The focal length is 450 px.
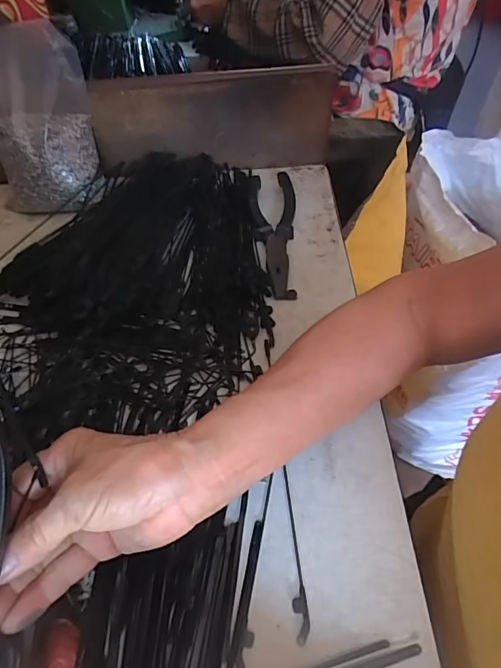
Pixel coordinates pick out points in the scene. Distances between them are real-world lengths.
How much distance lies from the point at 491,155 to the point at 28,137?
75.2cm

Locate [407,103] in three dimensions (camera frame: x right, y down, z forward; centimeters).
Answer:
(30.1, -44.0, 82.2)

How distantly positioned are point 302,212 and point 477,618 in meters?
0.383

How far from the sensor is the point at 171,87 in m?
0.485

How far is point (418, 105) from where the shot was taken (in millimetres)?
838

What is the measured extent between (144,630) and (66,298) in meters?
0.257

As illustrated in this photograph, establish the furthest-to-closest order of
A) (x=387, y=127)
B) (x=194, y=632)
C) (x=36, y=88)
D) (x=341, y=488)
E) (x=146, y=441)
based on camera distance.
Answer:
(x=387, y=127), (x=36, y=88), (x=341, y=488), (x=194, y=632), (x=146, y=441)

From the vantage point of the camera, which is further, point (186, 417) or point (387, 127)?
point (387, 127)

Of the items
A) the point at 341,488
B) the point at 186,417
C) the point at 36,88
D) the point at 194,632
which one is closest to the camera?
the point at 194,632

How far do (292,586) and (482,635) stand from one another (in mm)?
101

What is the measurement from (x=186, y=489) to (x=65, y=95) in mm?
470

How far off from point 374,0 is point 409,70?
6.64 inches

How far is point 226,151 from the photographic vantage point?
54.2cm

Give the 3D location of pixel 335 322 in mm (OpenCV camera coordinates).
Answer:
(60, -9, 315)

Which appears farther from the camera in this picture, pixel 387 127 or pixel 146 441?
pixel 387 127

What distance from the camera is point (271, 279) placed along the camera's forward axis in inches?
16.90

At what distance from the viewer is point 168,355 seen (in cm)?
38.8

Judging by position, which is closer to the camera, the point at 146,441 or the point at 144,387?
the point at 146,441

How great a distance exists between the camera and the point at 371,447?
337 mm

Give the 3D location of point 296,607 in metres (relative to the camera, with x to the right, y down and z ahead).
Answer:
(0.027, 0.159, 0.279)

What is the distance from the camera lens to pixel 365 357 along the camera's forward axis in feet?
0.988

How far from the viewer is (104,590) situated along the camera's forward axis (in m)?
0.291

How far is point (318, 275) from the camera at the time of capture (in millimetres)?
436
